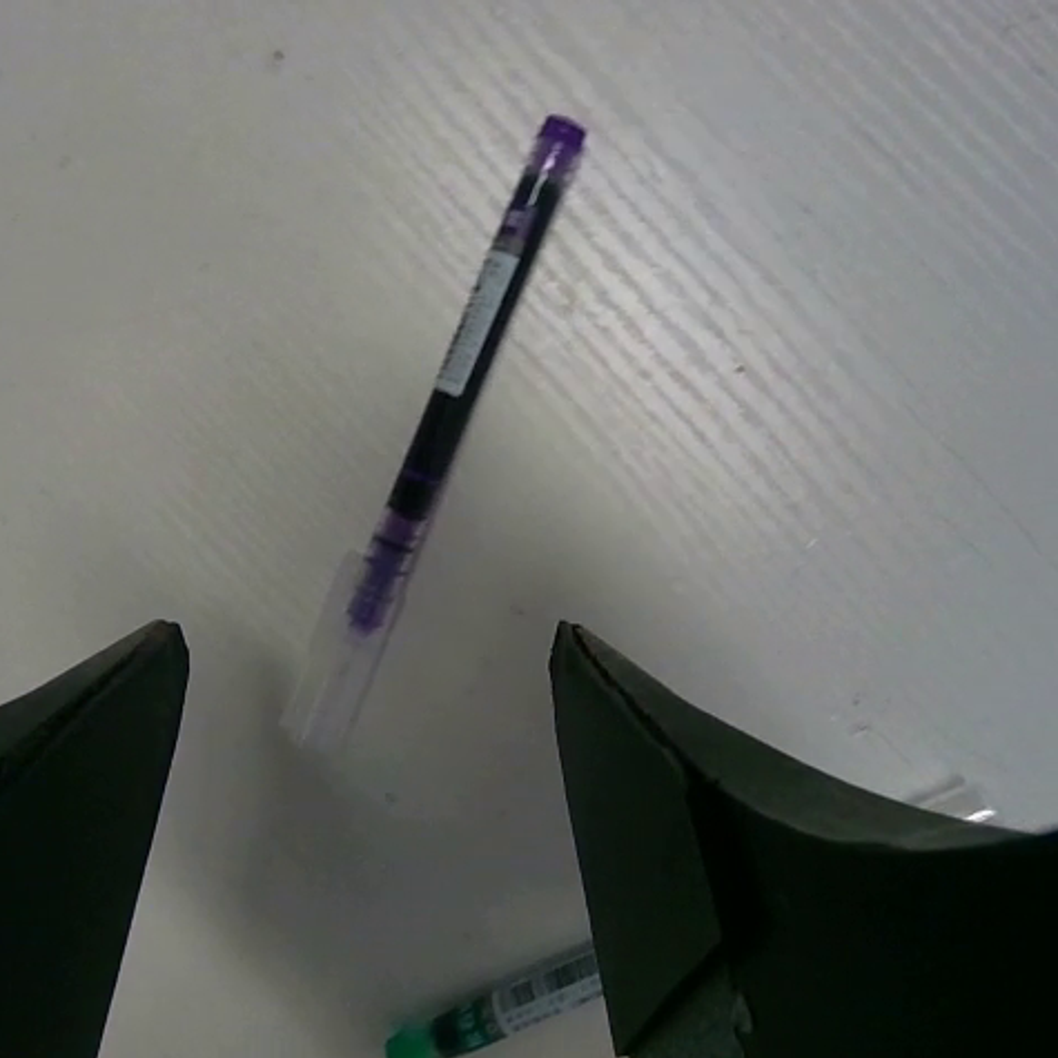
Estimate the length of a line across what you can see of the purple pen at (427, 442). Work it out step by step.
True span ≈ 14.5 cm
Opposite edges: (307, 745), (557, 116)
Apparent span = √((557 − 307)² + (745 − 116)²) = 677 px
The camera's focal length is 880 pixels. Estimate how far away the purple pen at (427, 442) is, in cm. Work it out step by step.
Distance from the camera = focal length × true span ÷ apparent span = 880 × 14.5 ÷ 677 = 18.8 cm
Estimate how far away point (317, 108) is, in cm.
18.5
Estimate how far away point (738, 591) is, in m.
0.183
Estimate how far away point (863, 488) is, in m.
0.177
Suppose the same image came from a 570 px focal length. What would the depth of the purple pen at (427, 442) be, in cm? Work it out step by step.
Distance from the camera = focal length × true span ÷ apparent span = 570 × 14.5 ÷ 677 = 12.2 cm
